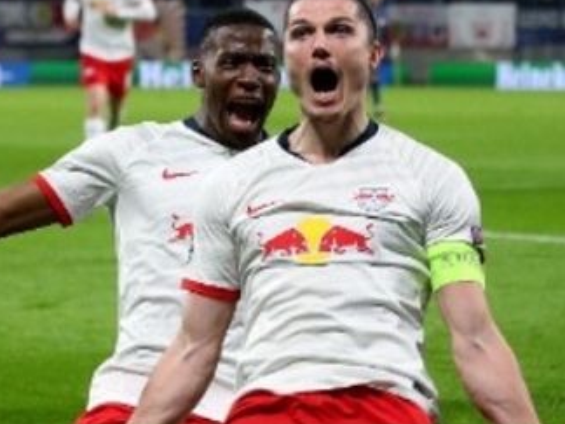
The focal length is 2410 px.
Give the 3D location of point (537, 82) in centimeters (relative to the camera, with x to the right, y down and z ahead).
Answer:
(545, -275, 5132)

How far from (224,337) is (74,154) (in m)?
1.51

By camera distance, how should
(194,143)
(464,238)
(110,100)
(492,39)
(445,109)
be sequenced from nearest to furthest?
1. (464,238)
2. (194,143)
3. (110,100)
4. (445,109)
5. (492,39)

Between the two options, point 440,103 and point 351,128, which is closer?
point 351,128

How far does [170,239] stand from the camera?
7.15m

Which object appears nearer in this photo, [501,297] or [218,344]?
[218,344]

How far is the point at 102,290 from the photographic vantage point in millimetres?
15399

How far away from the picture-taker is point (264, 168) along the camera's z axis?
19.4ft

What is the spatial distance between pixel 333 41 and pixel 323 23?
5 cm

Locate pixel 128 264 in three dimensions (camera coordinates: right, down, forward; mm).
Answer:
(-459, 155, 7180)

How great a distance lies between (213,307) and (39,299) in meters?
9.13

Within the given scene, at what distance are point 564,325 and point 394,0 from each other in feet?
136

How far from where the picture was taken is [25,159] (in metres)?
28.1

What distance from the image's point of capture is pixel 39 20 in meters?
55.1

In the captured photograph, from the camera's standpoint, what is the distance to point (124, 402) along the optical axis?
689 centimetres

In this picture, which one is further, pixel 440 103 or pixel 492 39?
pixel 492 39

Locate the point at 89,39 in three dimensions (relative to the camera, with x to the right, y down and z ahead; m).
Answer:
(-2.23, -2.00, 27.93)

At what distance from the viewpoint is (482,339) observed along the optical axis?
18.8 ft

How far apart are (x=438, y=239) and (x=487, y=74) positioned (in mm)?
46660

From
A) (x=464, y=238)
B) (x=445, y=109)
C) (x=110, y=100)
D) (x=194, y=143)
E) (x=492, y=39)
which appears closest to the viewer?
(x=464, y=238)

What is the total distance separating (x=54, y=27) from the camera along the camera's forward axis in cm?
5514

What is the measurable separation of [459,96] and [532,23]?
22.4ft

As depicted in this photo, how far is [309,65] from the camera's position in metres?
5.80
